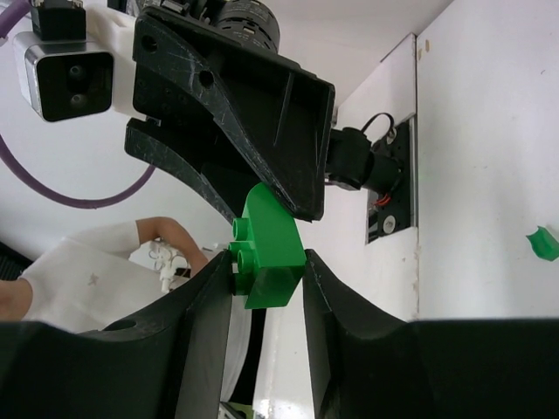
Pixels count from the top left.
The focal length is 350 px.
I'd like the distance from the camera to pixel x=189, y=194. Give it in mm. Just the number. 1317
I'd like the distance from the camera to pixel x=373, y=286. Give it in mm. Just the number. 570
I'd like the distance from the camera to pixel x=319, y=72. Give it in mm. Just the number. 779
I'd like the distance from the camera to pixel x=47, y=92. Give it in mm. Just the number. 184
